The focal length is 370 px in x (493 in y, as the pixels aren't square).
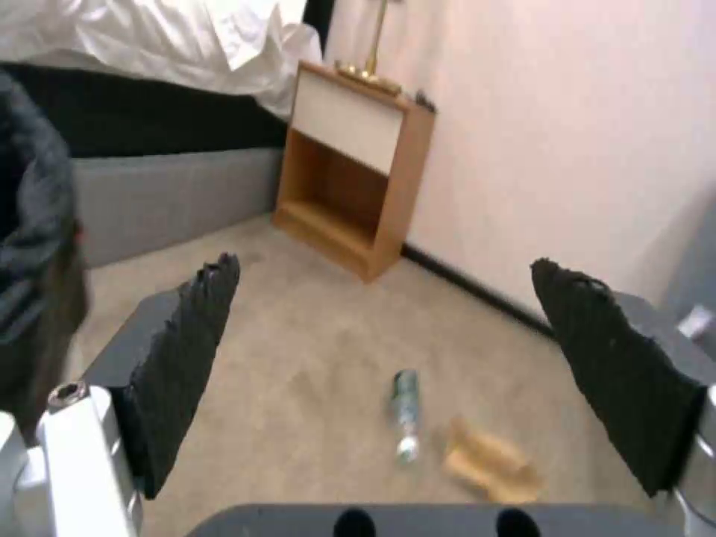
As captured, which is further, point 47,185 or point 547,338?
point 547,338

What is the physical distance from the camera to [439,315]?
116.3cm

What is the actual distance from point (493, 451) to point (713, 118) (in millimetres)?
981

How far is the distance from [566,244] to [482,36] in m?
0.597

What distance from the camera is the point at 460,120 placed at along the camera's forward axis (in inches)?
50.85

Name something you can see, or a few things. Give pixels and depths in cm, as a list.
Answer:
- green label (404, 406): 72.1 cm
- crumpled tan paper (488, 466): 67.4 cm

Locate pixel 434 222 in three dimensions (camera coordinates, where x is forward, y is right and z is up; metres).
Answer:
(1.382, 0.291, 0.136)

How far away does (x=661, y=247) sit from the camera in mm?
1091

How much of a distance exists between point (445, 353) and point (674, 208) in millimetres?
765

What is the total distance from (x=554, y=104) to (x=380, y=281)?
709mm

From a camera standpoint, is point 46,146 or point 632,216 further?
point 632,216

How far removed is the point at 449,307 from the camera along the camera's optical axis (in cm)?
122.3

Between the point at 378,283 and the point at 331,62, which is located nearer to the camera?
the point at 378,283

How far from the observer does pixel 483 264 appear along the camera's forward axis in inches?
52.14

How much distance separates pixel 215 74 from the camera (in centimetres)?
91.4

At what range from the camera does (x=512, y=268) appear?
1.283 meters

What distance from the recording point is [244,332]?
2.668ft

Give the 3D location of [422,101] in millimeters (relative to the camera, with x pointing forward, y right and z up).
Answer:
(1282, 228, 448)
